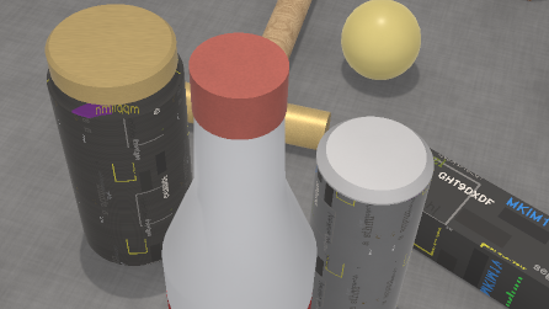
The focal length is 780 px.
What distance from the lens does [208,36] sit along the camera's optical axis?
0.610 meters

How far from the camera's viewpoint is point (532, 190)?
0.513 meters

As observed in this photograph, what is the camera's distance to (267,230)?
270 millimetres

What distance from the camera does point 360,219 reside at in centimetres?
34.1

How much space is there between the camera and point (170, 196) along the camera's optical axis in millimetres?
425

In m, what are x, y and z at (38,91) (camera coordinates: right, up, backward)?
(-0.166, 0.044, -0.562)

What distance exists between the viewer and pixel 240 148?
242mm

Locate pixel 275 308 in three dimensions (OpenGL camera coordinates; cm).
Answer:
(0.0, -5.6, -28.6)

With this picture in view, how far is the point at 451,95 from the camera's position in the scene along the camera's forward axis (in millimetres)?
574

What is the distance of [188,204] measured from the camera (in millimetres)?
276

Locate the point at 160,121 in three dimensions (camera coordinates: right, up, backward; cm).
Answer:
(-5.5, 1.6, -38.3)

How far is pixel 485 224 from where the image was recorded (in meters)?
0.444
